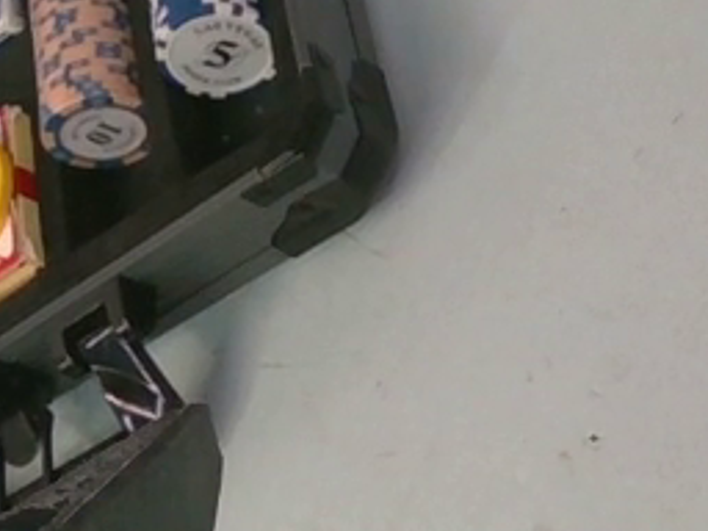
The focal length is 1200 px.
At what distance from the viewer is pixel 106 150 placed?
0.42 meters

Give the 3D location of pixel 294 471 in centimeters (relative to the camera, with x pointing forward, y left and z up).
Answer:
(38.8, 1.8, -6.7)

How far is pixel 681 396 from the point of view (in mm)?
311

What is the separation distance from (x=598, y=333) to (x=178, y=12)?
16.7 cm

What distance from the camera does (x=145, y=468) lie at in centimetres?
12.2

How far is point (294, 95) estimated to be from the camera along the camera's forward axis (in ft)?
1.20

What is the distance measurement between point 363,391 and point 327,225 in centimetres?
5.5

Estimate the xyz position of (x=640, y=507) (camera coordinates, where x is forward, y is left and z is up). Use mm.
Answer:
(309, -76, -64)

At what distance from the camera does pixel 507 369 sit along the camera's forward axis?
349 millimetres

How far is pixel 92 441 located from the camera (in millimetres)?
430

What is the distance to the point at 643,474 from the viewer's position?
311 mm

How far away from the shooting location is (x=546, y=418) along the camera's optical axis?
1.101 feet

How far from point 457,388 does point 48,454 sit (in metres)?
0.17

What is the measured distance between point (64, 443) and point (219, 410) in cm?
6.3

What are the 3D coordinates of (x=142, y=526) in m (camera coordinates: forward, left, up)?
(0.119, 0.020, -0.026)

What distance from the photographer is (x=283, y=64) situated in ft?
1.22
